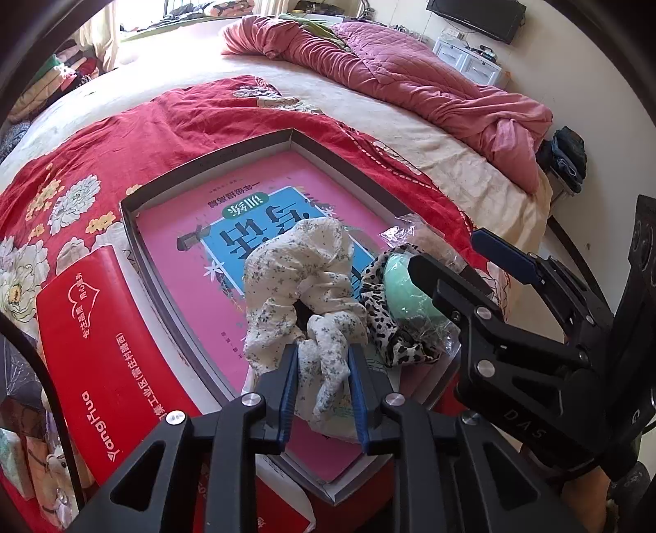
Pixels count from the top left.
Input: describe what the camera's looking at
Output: A black gripper with blue-tipped jaws is over a cluttered bed, reaching toward a fabric scrunchie in a shallow box, with bedding and a wall-mounted TV behind.
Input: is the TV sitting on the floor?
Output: No, it's mounted up on the wall.
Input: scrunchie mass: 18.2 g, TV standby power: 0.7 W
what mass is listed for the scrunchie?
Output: The scrunchie's listed mass is 18.2 g.
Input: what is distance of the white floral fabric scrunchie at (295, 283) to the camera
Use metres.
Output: 0.127 meters
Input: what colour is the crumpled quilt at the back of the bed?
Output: The quilt is pink.
